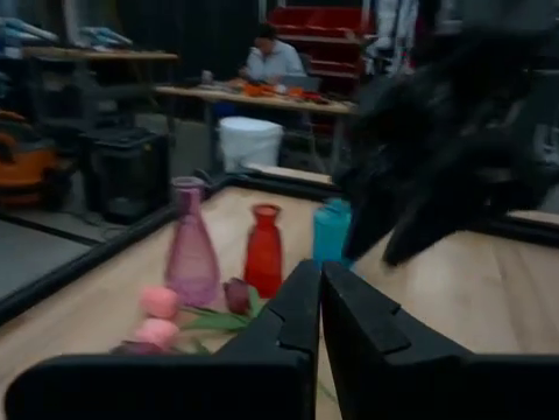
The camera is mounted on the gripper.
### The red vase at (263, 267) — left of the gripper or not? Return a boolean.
true

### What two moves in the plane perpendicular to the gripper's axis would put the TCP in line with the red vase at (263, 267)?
4.0 cm to the left; 16.2 cm down

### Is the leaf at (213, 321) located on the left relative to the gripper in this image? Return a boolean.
true

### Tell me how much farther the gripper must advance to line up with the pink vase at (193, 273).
29.1 cm

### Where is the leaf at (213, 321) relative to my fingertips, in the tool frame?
9.3 cm to the left; 19.7 cm down; 25.2 cm forward

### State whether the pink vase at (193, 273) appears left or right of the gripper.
left

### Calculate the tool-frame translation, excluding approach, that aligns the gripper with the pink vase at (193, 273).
12.0 cm to the left; 16.0 cm down

